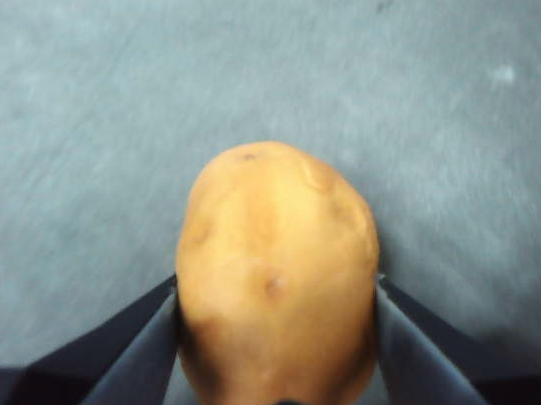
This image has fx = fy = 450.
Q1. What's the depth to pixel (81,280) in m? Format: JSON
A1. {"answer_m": 0.16}

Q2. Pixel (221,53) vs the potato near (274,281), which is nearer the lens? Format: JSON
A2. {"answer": "potato near (274,281)"}

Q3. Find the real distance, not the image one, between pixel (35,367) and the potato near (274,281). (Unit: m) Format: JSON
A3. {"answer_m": 0.05}

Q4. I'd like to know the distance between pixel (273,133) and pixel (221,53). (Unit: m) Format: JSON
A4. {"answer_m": 0.05}

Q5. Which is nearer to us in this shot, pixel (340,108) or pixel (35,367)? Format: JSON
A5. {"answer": "pixel (35,367)"}

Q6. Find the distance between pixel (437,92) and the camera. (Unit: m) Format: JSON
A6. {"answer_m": 0.21}

